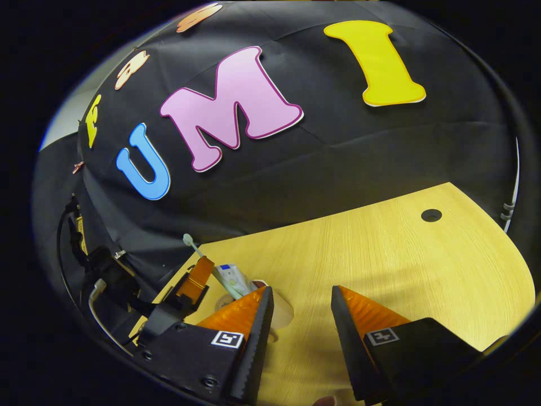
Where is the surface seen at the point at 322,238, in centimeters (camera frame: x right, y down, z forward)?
(13.7, 11.0, 46.2)

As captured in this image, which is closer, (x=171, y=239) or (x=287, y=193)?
(x=287, y=193)

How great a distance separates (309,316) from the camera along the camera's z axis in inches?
10.12

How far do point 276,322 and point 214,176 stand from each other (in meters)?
0.478

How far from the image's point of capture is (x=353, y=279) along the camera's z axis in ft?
0.937

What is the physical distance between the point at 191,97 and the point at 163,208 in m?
0.535

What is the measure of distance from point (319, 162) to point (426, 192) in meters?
0.328

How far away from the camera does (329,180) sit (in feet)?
1.533

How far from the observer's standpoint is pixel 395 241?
304mm

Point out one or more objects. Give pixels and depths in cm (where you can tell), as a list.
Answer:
- toothbrush [191,243]
- cup [281,311]: 25.6 cm
- toothpaste [234,279]
- tabletop [387,265]: 26.3 cm

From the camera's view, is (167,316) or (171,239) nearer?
(167,316)

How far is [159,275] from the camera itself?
2.989 feet

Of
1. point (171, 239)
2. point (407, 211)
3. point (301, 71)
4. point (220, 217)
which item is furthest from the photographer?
point (171, 239)

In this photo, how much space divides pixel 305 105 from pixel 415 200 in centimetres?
40.1

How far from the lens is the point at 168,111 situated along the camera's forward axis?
43.3 centimetres

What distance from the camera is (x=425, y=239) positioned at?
0.251 meters

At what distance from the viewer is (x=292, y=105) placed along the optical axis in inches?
14.47

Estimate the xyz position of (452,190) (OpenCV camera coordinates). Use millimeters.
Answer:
(485, -46, 300)
